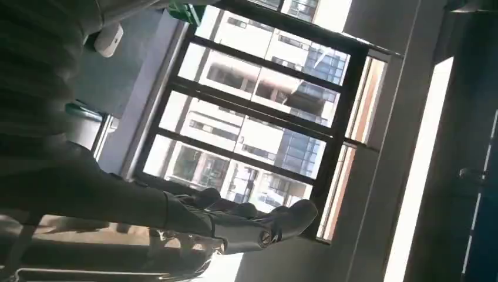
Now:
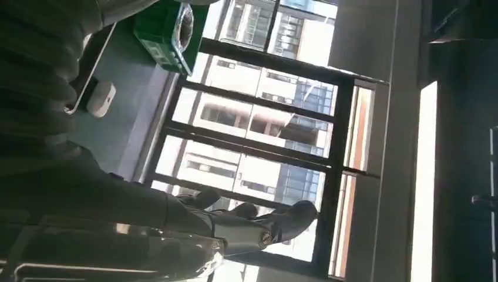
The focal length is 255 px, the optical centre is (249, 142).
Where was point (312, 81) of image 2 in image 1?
[325, 49]
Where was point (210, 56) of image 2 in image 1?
[221, 11]
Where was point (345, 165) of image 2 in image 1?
[346, 136]
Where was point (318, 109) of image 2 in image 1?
[327, 78]
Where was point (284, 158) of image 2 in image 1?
[288, 124]
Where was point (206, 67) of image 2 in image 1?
[216, 22]
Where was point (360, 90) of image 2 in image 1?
[373, 61]
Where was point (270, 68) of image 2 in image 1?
[283, 30]
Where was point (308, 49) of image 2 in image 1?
[325, 13]
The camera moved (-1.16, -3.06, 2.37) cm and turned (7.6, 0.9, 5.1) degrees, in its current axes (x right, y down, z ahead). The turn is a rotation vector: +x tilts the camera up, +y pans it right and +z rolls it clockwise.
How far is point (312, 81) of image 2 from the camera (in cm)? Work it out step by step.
Match in image 1: (325, 49)
Lens distortion: small
Without the rotation = (325, 49) rotated by (-7.6, -0.9, -5.1) degrees = (311, 80)
Shift in x = 311 − 312 = -1 px, too small to triangulate
Depth ≈ 299.8 cm
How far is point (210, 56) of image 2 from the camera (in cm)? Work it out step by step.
Match in image 1: (221, 11)
Lens distortion: small
Without the rotation = (221, 11) rotated by (-7.6, -0.9, -5.1) degrees = (209, 54)
Shift in y = 54 − 56 = -2 px, too small to triangulate
Depth ≈ 310.6 cm
